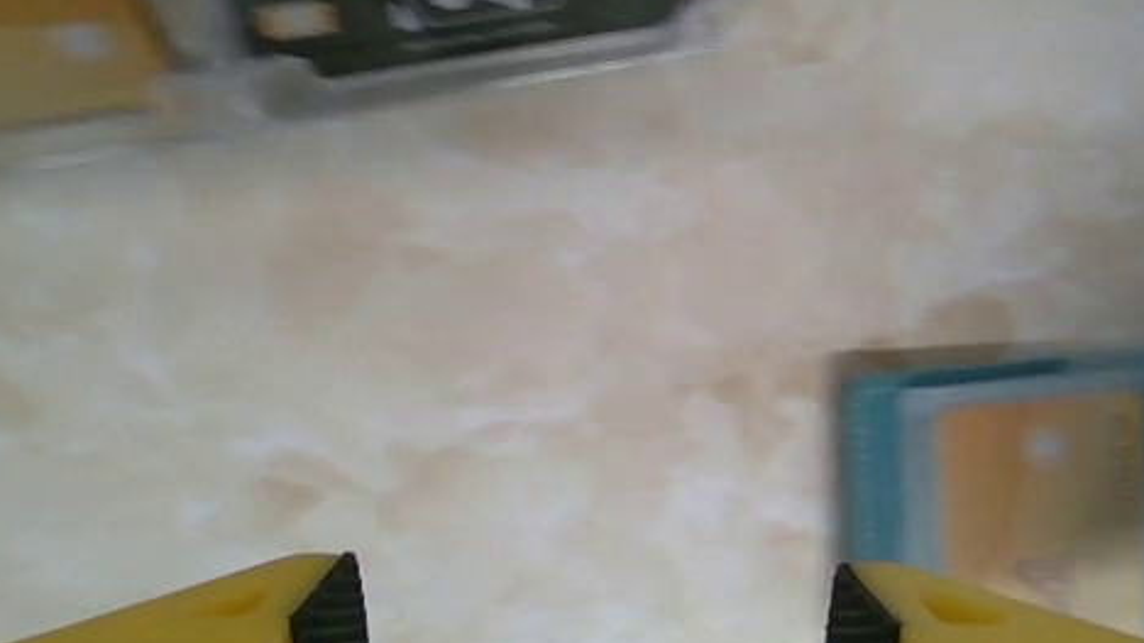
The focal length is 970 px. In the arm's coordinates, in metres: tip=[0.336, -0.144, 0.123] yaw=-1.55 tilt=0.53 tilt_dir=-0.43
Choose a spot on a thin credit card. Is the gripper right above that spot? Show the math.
Thin credit card: pixel (1042, 480)
Spot straight below the gripper: (464, 429)
Offset right in the picture: about 0.128 m
Offset up in the picture: about -0.015 m
Picture right, in the arm's axes = (cos(yaw), sin(yaw)) = (cos(-1.55), sin(-1.55)) = (0.021, -1.000)
Picture up, in the arm's axes = (-sin(yaw), cos(yaw)) = (1.000, 0.021)
Move = offset right * picture right + offset up * picture up = 0.128 * (0.021, -1.000) + (-0.015) * (1.000, 0.021) = (-0.012, -0.128) m
New position = tip + move = (0.336, -0.144) + (-0.012, -0.128) = (0.324, -0.272) m
Distance to move = sqrt((-0.012)^2 + (-0.128)^2) = 0.129 m
Lined up (within 0.02 m)? 0.129 >= 0.02, so no
